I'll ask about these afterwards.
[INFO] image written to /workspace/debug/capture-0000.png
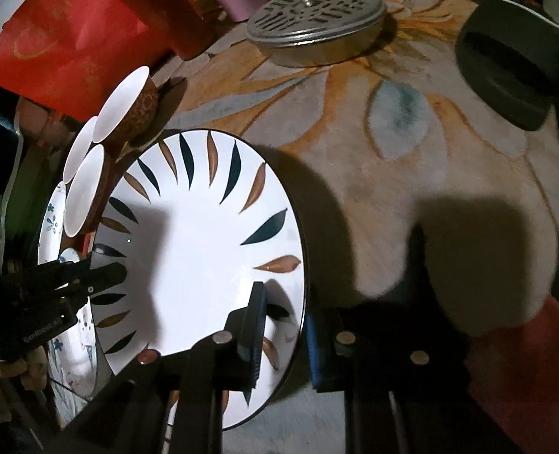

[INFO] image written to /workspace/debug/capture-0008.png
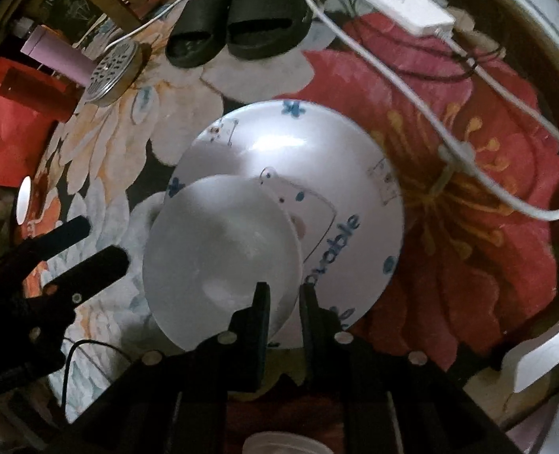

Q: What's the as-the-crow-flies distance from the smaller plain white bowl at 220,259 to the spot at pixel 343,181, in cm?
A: The segment joining the smaller plain white bowl at 220,259 and the spot at pixel 343,181 has a length of 10.3 cm.
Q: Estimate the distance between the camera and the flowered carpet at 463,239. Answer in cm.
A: From where the picture was taken, the flowered carpet at 463,239 is about 17.8 cm away.
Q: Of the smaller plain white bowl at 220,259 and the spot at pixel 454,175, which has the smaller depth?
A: Between the smaller plain white bowl at 220,259 and the spot at pixel 454,175, the one more in the foreground is the smaller plain white bowl at 220,259.
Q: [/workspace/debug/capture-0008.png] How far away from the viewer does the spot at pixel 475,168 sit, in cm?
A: The camera depth at the spot at pixel 475,168 is 14.4 cm.
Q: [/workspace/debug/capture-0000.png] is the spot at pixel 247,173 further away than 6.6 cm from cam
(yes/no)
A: Yes
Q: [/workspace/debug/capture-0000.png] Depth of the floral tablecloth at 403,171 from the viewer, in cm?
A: The floral tablecloth at 403,171 appears at a camera distance of 13.2 cm.
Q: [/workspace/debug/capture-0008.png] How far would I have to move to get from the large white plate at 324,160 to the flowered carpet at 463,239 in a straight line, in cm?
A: Going straight from the large white plate at 324,160 to the flowered carpet at 463,239 covers 14.9 cm.
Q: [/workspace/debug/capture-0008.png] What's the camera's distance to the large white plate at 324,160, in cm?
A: The camera's distance to the large white plate at 324,160 comes out to 17.9 cm.
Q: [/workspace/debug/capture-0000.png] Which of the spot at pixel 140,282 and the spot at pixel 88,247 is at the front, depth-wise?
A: Of the spot at pixel 140,282 and the spot at pixel 88,247, the lower depth value goes to the spot at pixel 140,282.
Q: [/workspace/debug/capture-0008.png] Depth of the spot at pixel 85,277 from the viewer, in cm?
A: Seen from the camera, the spot at pixel 85,277 lies at a depth of 9.1 cm.
